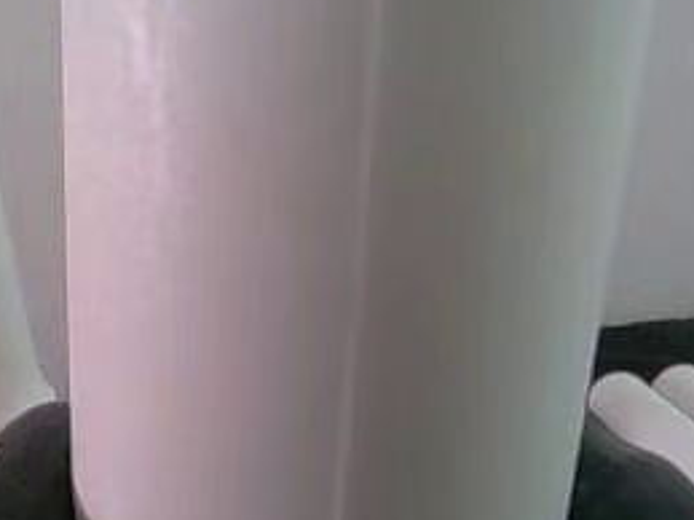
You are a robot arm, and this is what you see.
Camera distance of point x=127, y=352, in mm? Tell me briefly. The distance between the lens and point x=127, y=352 is 63 mm.
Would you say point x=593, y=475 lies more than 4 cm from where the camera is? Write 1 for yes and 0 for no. 1
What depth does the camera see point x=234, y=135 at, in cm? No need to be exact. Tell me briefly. In camera coordinates, point x=234, y=135 has a depth of 6 cm.
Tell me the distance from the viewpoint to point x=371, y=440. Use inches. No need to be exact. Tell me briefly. The distance from the camera to point x=371, y=440 is 2 in.
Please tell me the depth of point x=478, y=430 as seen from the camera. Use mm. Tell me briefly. The camera is separated from point x=478, y=430 by 61 mm.
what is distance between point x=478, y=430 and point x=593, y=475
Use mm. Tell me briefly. The distance separating point x=478, y=430 and point x=593, y=475 is roughly 16 mm.
